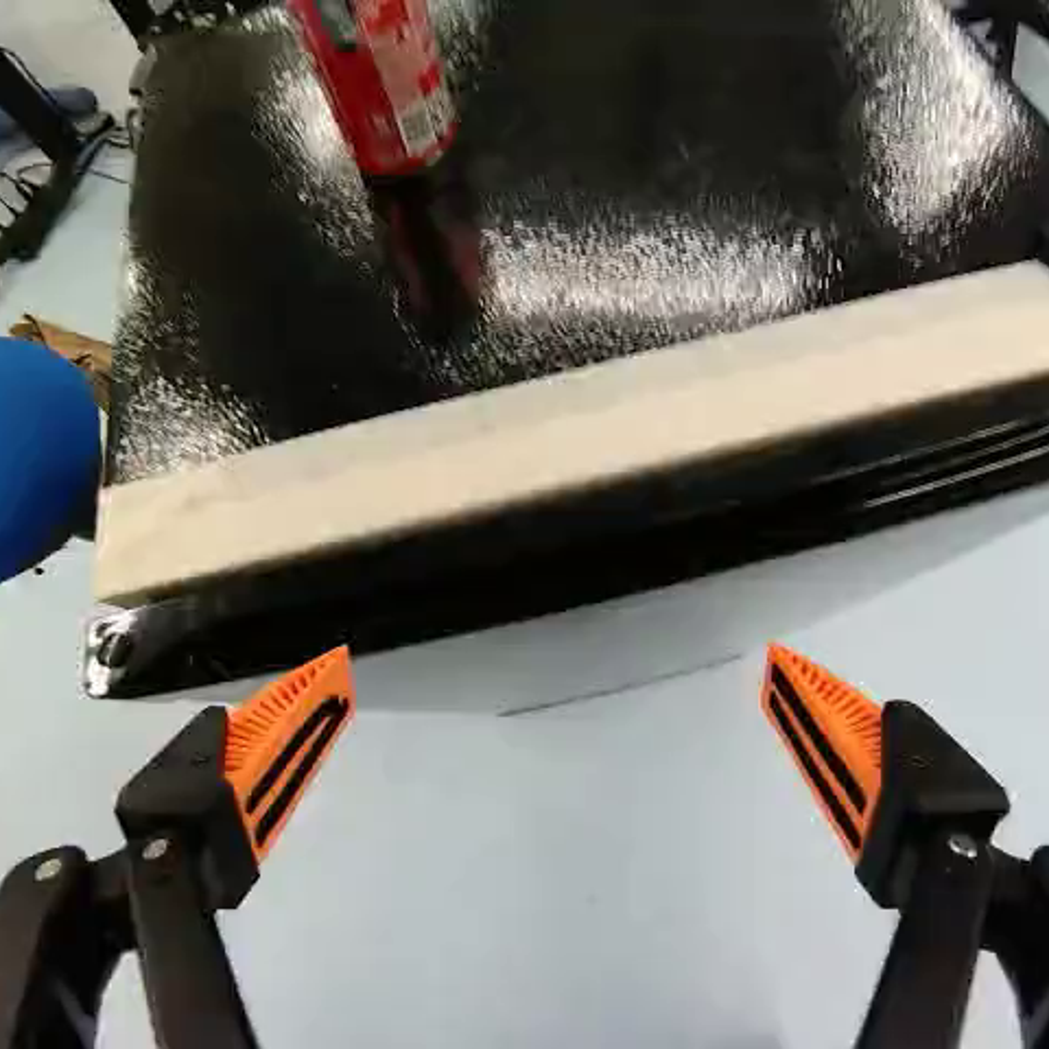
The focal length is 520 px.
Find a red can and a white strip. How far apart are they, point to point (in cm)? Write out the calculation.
Red can: pixel (372, 44), depth ≈ 21.2 cm
White strip: pixel (693, 403), depth ≈ 21.0 cm
Difference across the image ≈ 20.0 cm
Depth difference = 21.2 − 21.0 = 0.2 cm
Total distance = √(difference across the image² + depth difference²) = √(20.0² + 0.2²) = 20.0 cm
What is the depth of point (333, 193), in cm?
26.7
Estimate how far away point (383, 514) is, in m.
0.21
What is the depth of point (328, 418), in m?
0.22
